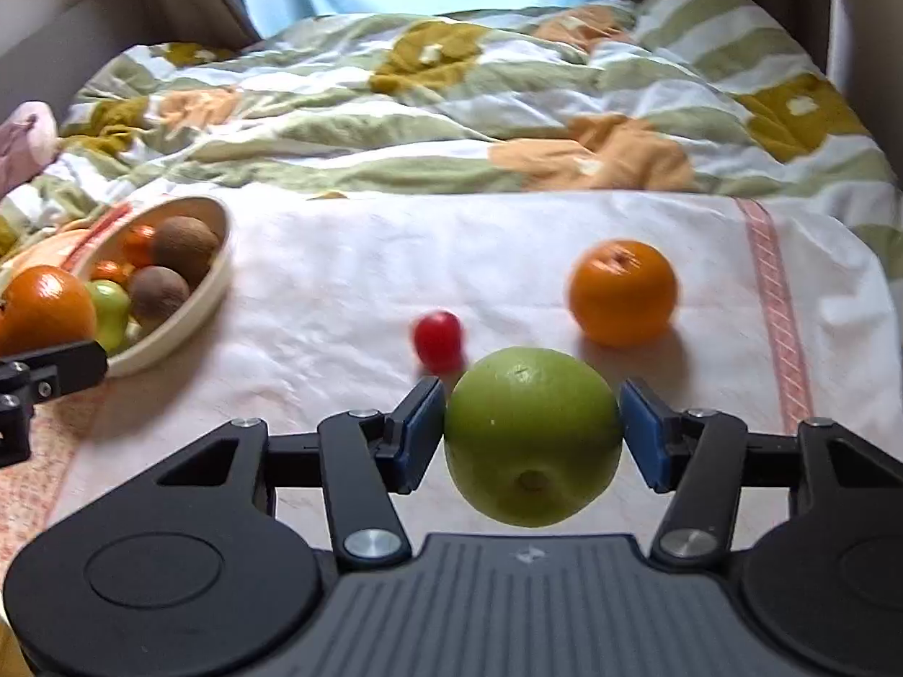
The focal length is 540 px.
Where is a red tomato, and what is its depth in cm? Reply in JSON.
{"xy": [440, 337], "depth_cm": 29.1}
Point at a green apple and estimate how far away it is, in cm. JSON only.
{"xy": [531, 436], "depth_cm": 11.4}
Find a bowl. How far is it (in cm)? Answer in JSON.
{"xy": [189, 315], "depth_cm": 31.7}
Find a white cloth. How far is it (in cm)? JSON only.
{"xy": [347, 263], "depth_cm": 37.4}
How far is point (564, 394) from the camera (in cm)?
11.8
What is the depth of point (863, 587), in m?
0.042
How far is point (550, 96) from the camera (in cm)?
83.4
